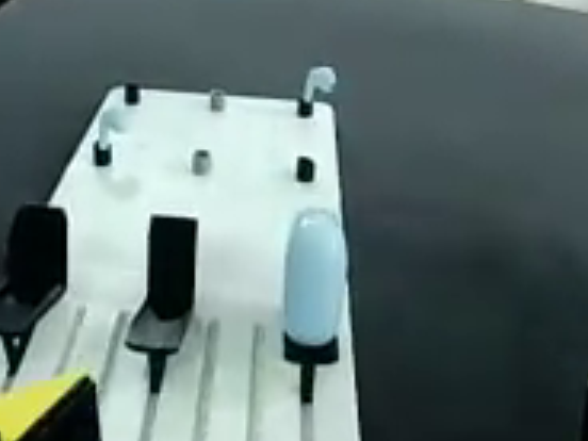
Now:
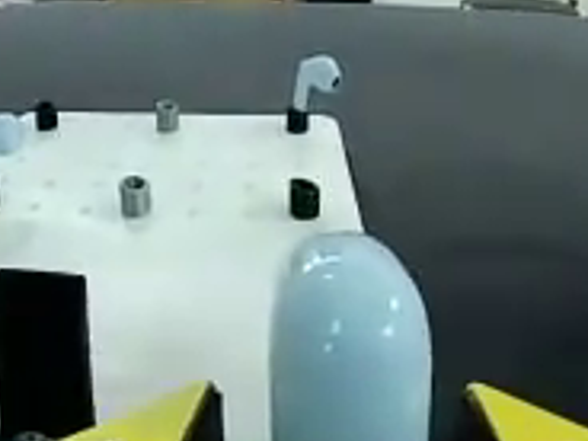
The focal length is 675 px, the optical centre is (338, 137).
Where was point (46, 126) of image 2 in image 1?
[132, 100]
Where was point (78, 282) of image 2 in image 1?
[193, 223]
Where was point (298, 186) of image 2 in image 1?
[302, 162]
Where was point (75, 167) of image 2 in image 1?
[157, 135]
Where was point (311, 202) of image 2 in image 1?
[310, 172]
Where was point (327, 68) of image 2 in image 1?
[328, 76]
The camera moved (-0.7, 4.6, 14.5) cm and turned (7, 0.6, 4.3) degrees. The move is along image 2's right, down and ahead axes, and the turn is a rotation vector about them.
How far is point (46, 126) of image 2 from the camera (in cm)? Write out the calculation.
Match in image 1: (132, 100)
Lens distortion: too large to triangulate
Depth ≈ 29.9 cm
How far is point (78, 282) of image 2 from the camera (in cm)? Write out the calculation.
Match in image 1: (193, 223)
Lens distortion: too large to triangulate
Depth ≈ 12.7 cm
